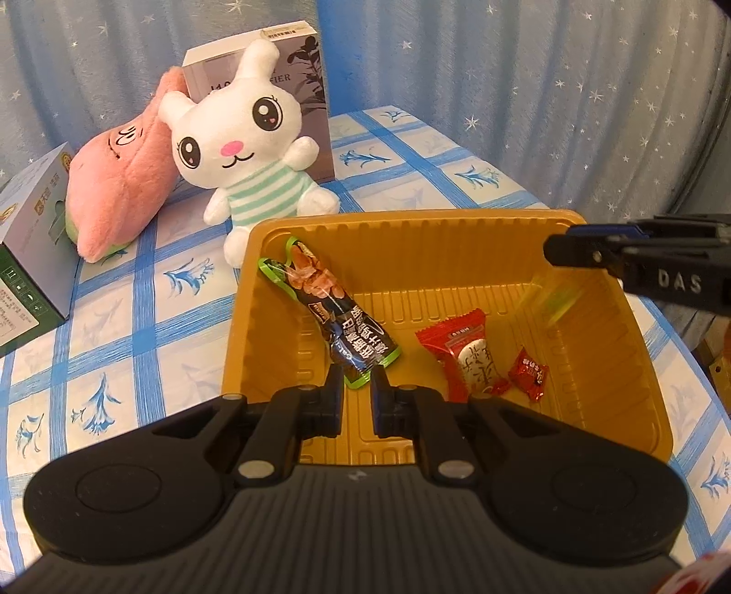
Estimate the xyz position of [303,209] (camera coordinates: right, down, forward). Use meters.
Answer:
(-0.047, -0.070, 0.289)

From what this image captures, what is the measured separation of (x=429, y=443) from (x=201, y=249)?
0.330 m

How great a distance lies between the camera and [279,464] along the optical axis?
6.2 cm

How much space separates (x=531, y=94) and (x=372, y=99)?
0.999 feet

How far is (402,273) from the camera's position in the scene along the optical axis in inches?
10.66

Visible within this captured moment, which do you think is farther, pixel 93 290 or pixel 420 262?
pixel 93 290

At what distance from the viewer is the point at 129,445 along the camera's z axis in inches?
2.30

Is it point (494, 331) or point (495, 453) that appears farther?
point (494, 331)

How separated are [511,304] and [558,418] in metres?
0.105

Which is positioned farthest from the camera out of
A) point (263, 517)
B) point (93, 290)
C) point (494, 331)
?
point (93, 290)

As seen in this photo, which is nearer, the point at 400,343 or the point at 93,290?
the point at 400,343

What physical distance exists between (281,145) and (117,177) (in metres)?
0.192

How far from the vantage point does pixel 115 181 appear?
27.9cm

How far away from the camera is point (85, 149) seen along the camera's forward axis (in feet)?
0.919

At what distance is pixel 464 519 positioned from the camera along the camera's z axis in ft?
0.149

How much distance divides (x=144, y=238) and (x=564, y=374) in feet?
1.521

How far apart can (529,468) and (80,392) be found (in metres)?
0.348

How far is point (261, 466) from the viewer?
61mm

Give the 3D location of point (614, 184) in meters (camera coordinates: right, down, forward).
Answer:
(0.799, -0.323, 0.797)

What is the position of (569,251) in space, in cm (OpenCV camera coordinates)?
(11.8, -2.0, 16.2)

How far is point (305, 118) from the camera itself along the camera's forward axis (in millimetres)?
322

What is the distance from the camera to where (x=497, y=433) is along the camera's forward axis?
7.0 cm

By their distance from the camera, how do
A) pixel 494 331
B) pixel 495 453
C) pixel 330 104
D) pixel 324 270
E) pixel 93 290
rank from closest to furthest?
pixel 495 453 < pixel 324 270 < pixel 494 331 < pixel 93 290 < pixel 330 104
